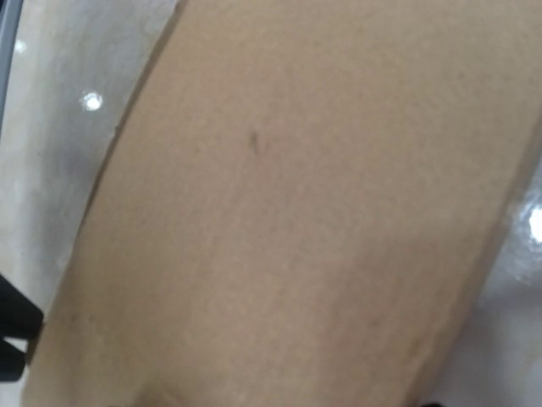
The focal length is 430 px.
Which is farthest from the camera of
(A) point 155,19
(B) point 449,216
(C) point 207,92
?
(A) point 155,19

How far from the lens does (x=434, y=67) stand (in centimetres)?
7.2

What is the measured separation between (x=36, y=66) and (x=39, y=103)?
3.0 cm

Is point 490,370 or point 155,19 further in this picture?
point 155,19

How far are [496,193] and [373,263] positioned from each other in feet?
0.077

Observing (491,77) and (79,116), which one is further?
(79,116)

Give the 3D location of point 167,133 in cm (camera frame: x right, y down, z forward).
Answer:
(-2.4, -1.7, 10.1)

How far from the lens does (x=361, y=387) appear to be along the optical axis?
0.069m

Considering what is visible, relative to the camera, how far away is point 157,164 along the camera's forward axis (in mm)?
101

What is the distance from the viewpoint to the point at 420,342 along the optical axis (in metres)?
0.067

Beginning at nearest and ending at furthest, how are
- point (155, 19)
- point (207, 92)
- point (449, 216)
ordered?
point (449, 216) → point (207, 92) → point (155, 19)

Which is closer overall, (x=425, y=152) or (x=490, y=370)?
(x=425, y=152)

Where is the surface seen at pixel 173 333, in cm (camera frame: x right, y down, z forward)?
(-2.0, 2.8, 9.1)

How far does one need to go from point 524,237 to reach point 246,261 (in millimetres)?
77

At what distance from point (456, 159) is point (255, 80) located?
4.6cm

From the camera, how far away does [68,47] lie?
23.1 cm

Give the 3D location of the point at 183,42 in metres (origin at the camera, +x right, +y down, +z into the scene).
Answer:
(-0.021, -0.041, 0.106)

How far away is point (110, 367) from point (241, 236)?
1.96 inches

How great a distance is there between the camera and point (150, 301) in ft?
0.315

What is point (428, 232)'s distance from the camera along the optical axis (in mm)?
68

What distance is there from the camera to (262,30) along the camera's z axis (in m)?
0.093

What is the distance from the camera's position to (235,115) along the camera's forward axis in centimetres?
9.2

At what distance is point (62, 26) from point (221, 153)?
0.213 metres
